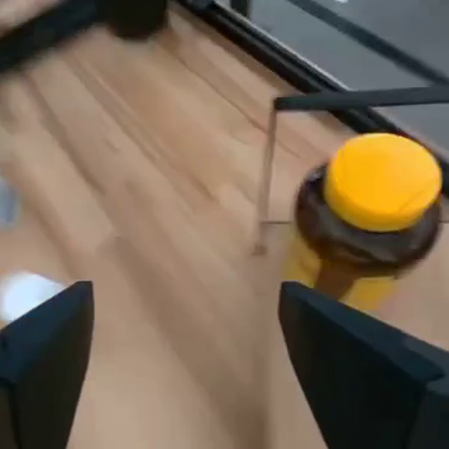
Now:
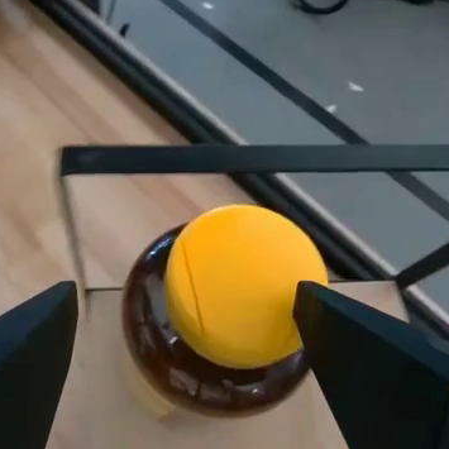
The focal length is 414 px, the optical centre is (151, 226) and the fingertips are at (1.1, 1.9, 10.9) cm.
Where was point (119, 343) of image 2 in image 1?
[291, 252]
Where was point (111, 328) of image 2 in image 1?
[281, 250]
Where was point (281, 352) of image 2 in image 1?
[413, 217]
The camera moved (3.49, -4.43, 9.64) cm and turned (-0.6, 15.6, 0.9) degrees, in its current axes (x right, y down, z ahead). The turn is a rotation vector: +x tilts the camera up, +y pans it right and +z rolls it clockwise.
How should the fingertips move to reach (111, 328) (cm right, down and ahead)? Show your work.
In image 1: (281, 250)
Lens distortion: small
Without the rotation = (281, 250) rotated by (0.6, -15.6, -0.9) degrees = (165, 244)
Shift in y = 244 - 328 = -84 px
Pixels from centre = 244 - 226 = 18 px
Depth = (focal length * move down - pixels from centre * move ahead) / shift = (414 * (-4.43) - 18 * 9.64) / (-84) = (-1834.02 - 173.52) / (-84) = -2007.54 / (-84) = 23.9 cm
Right of the camera = (x - centre x) * depth / focal length = (111 - 151) * 23.9 / 414 = -2.3 cm
Down from the camera = (y - centre y) * depth / focal length = (328 - 226) * 23.9 / 414 = 5.9 cm
From the fingertips = (right, down, depth) - fingertips = (-2.3, 5.9, 23.9) - (1.1, 1.9, 10.9) = (-3.4, 4.0, 13.0) cm
Between the fingers? no
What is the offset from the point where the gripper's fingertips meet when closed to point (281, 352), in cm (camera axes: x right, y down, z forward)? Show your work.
In image 1: (413, 217)
Lens distortion: small
Without the rotation = (413, 217) rotated by (0.6, -15.6, -0.9) degrees = (275, 211)
Shift in y = 211 - 352 = -141 px
Pixels from centre = 211 - 226 = -15 px
Depth = (focal length * move down - pixels from centre * move ahead) / shift = (414 * (-4.43) - (-15) * 9.64) / (-141) = (-1834.02 - (-144.6)) / (-141) = -1689.42 / (-141) = 12.0 cm
Right of the camera = (x - centre x) * depth / focal length = (281 - 151) * 12.0 / 414 = 3.8 cm
Down from the camera = (y - centre y) * depth / focal length = (352 - 226) * 12.0 / 414 = 3.7 cm
From the fingertips = (right, down, depth) - fingertips = (3.8, 3.7, 12.0) - (1.1, 1.9, 10.9) = (2.7, 1.8, 1.1) cm
Between the fingers? no
